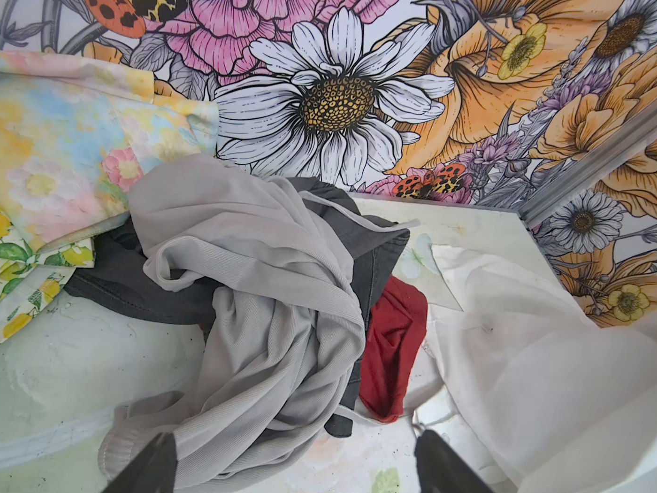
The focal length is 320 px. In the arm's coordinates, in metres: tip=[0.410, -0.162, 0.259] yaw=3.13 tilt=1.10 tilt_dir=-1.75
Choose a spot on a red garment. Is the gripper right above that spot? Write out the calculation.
Red garment: pixel (393, 342)
Going straight down, the gripper lands at: (216, 489)
Gap right in the picture ≈ 0.194 m
Gap up in the picture ≈ 0.143 m
Picture right, in the arm's axes = (cos(yaw), sin(yaw)) = (cos(3.13), sin(3.13)) = (-1.000, 0.012)
Picture up, in the arm's axes = (-sin(yaw), cos(yaw)) = (-0.012, -1.000)
Move = gap right × picture right + gap up × picture up = 0.194 × (-1.000, 0.012) + 0.143 × (-0.012, -1.000) = (-0.196, -0.141) m
New position = tip + move = (0.410, -0.162) + (-0.196, -0.141) = (0.214, -0.303) m
Length of the move = √((-0.196)² + (-0.141)²) = 0.241 m
Lined up (within 0.02 m)? 0.241 ≥ 0.02, so no
